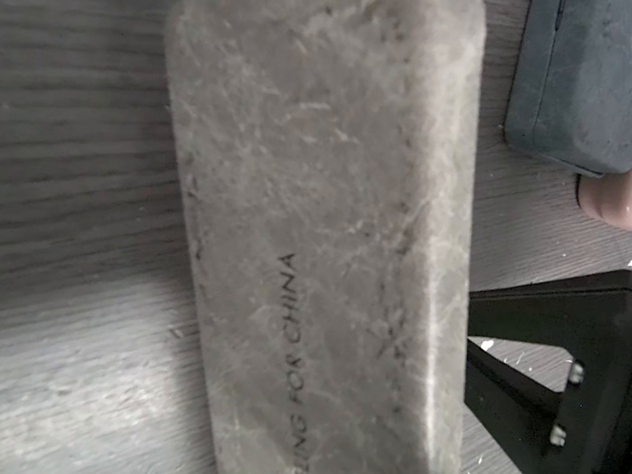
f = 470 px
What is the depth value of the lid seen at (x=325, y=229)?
About 8 cm.

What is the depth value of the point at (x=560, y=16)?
About 17 cm.

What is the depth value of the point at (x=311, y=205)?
About 8 cm.

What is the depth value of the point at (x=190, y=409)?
About 15 cm.

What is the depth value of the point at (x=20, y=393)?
About 13 cm.

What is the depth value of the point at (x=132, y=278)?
About 13 cm.

